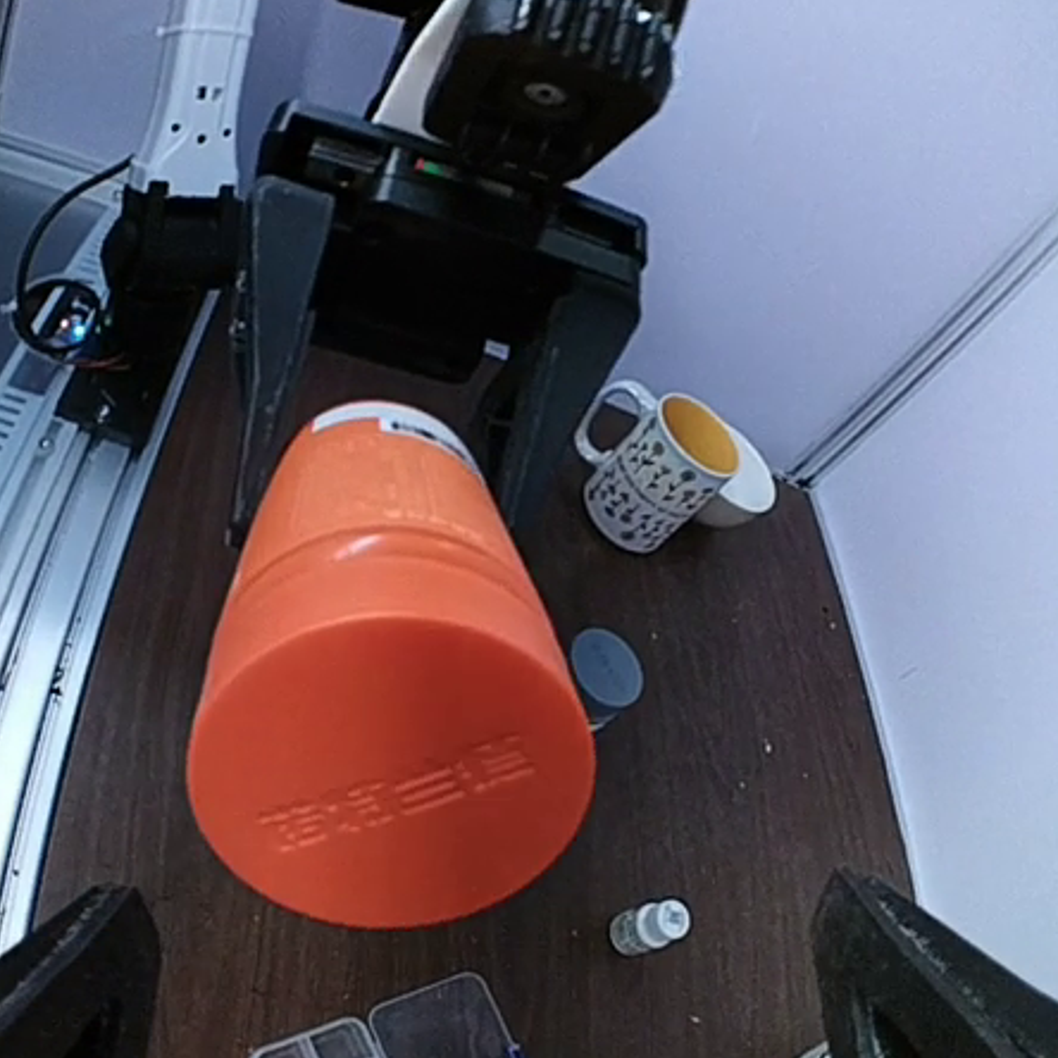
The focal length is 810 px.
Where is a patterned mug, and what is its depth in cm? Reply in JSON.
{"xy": [677, 458], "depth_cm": 61.5}
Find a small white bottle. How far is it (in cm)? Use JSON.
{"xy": [649, 928], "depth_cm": 43.9}
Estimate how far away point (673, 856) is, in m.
0.53
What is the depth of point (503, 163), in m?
0.15
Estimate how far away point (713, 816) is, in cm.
56.6
